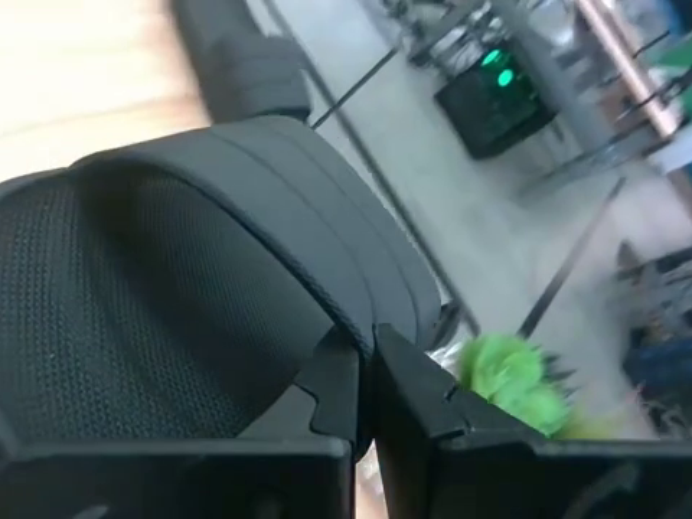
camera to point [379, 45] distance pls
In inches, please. 103.9 inches
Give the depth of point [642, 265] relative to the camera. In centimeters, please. 331.7 centimeters
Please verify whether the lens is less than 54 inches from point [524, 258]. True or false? false
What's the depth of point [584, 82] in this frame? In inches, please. 110.2 inches
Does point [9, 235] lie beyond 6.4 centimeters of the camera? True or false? true
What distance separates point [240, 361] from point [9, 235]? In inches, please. 2.4 inches
